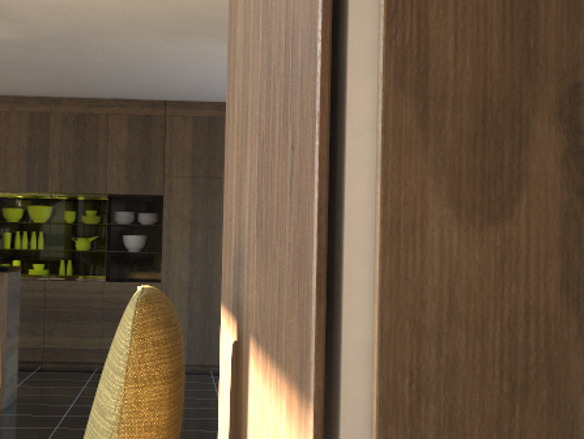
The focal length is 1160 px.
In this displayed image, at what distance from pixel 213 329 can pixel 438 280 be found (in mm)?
10452

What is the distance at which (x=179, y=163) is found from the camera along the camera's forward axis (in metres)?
11.6

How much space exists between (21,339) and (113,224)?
1.50 meters

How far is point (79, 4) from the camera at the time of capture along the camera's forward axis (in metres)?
7.10

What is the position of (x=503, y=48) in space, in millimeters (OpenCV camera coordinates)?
(216, -175, 1202)

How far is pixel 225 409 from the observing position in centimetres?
309

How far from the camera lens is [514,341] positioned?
47.0 inches

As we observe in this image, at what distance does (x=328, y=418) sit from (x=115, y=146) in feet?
34.1

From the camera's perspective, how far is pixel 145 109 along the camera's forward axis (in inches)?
454

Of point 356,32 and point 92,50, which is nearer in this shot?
point 356,32

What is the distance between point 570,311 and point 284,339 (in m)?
0.41

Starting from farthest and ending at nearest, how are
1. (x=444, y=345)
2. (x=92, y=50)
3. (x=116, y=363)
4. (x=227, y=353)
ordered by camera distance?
(x=92, y=50)
(x=227, y=353)
(x=116, y=363)
(x=444, y=345)

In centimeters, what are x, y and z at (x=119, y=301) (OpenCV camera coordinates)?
(-172, 81, 1146)

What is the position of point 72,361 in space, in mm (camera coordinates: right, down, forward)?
(-2178, 1407, 11397)

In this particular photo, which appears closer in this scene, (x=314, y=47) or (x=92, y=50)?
(x=314, y=47)

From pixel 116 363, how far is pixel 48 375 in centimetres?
860

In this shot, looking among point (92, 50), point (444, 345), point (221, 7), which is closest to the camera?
point (444, 345)

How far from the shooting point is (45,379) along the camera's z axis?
1031cm

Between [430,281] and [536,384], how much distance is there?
0.15 meters

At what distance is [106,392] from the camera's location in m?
2.36

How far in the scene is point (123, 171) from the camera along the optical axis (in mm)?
11492

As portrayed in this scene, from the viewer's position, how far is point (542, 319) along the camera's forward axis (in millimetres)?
1198
